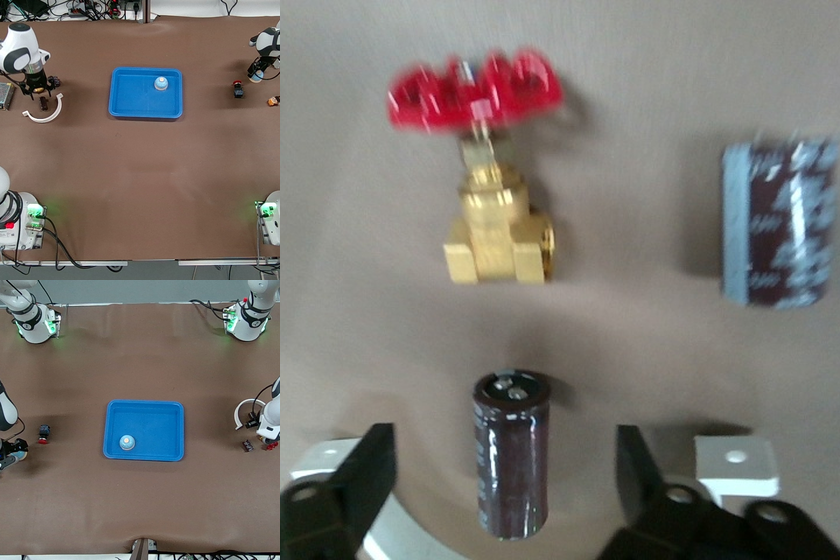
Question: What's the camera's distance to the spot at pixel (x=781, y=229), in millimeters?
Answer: 129 millimeters

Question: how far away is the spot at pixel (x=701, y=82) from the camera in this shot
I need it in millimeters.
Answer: 147 millimeters

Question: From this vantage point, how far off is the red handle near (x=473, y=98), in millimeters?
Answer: 117 millimeters

